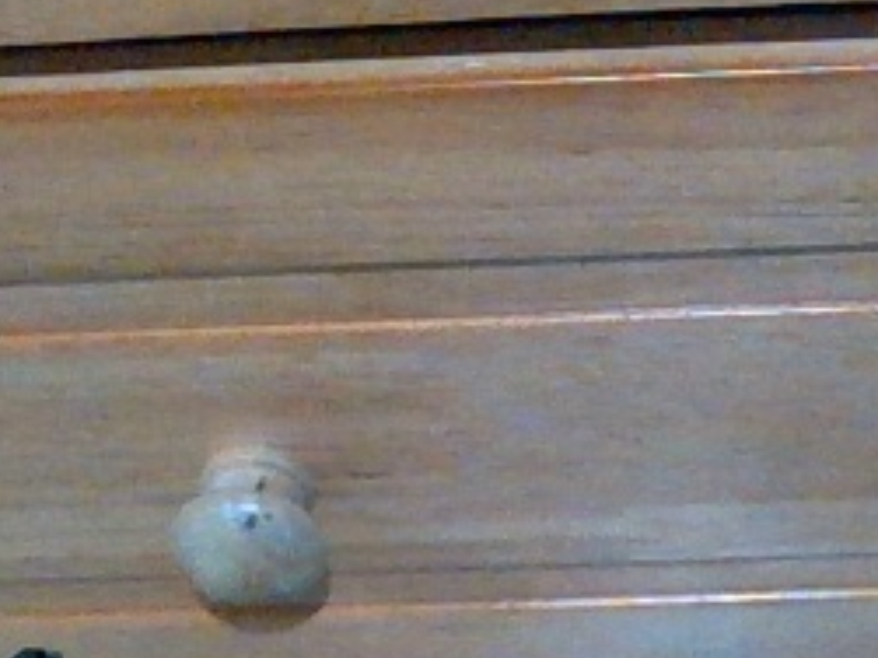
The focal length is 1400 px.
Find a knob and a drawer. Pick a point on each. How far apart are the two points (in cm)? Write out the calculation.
Knob: pixel (246, 540), depth ≈ 23.9 cm
Drawer: pixel (711, 404), depth ≈ 22.6 cm
Gap across the image ≈ 8.1 cm
Depth gap = 23.9 − 22.6 = 1.3 cm
Distance = √(gap across the image² + depth gap²) = √(8.1² + 1.3²) = 8.2 cm
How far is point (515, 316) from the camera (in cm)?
21.3
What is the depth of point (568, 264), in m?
0.205
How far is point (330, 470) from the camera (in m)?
0.237
